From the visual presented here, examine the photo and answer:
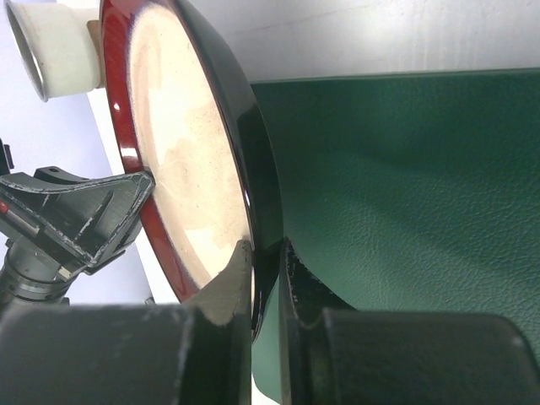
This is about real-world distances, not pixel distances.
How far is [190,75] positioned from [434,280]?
15.2cm

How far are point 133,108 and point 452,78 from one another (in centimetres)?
21.1

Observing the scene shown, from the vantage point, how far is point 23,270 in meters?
0.265

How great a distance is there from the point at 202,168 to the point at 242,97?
0.085 m

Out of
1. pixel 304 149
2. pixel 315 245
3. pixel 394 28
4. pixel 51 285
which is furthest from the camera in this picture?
pixel 51 285

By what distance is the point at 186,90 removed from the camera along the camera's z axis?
176 millimetres

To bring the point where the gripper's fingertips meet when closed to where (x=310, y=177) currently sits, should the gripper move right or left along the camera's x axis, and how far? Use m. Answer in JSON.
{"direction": "right", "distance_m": 0.024}

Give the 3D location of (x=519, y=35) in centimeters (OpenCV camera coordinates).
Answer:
(7.6, -5.2, 9.8)

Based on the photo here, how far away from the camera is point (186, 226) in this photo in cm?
24.9

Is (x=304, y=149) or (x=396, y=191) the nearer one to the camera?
(x=396, y=191)

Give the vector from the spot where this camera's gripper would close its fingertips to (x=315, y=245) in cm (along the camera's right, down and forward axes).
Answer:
(3.0, 0.7, 5.4)

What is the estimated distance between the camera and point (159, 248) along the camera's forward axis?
0.280 m

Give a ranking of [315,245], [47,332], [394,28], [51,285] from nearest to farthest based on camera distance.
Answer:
1. [47,332]
2. [394,28]
3. [315,245]
4. [51,285]

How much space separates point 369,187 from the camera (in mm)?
157

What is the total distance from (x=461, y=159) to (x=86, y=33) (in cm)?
29.5

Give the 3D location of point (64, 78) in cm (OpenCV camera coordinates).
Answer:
(-16.7, -10.4, 26.7)

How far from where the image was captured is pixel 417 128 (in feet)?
0.418

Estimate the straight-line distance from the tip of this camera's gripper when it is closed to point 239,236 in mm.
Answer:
32

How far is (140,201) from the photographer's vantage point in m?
0.264

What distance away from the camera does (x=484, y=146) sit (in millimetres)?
112

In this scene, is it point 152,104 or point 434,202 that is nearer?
point 434,202

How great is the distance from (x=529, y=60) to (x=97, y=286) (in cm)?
77.6

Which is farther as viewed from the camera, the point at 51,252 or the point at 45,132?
the point at 45,132

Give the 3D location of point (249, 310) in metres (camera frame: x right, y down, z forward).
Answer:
(-0.004, 0.023, 0.073)

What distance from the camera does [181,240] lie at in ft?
0.868

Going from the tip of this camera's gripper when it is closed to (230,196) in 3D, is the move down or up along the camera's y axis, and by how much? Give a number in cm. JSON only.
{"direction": "up", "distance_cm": 2.3}

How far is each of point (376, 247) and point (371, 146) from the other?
52 millimetres
